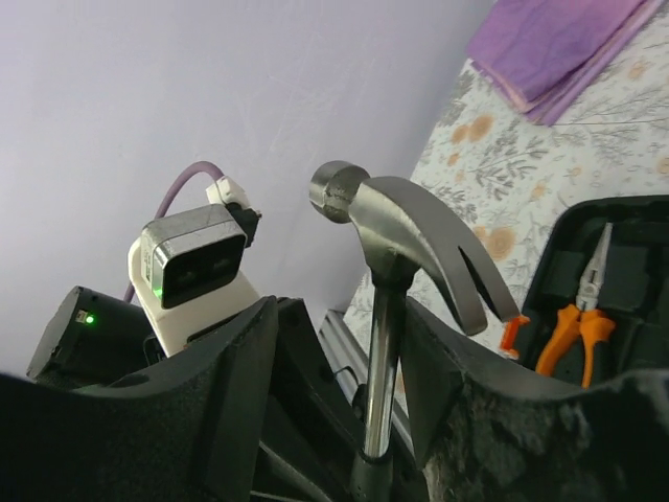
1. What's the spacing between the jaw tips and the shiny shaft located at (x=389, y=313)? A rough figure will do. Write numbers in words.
two centimetres
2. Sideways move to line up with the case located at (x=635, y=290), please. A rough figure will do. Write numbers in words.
twenty-one centimetres to the right
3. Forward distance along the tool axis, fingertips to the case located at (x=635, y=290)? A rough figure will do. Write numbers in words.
eight centimetres
